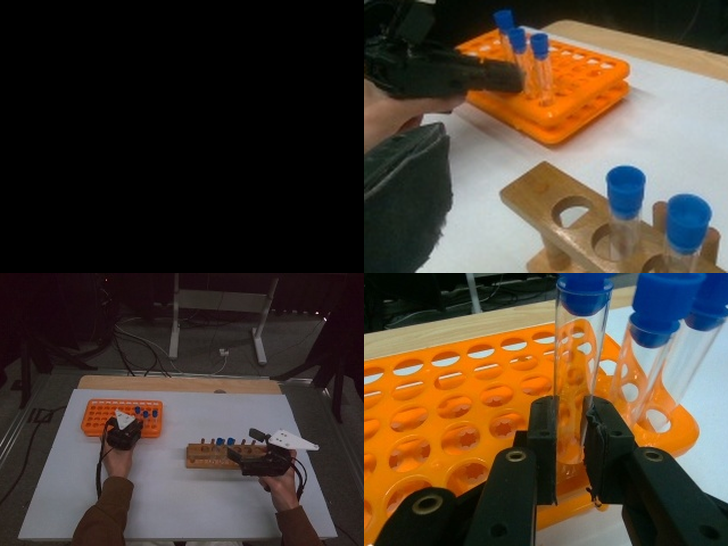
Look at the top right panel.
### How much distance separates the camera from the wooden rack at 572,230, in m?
Roughly 0.192 meters

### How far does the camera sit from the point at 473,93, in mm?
Roughly 469 millimeters

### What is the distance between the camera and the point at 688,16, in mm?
Roughly 1497 millimeters

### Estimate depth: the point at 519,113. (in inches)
Roughly 15.4 inches

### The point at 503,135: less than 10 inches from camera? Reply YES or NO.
NO

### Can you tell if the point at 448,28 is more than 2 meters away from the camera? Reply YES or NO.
NO

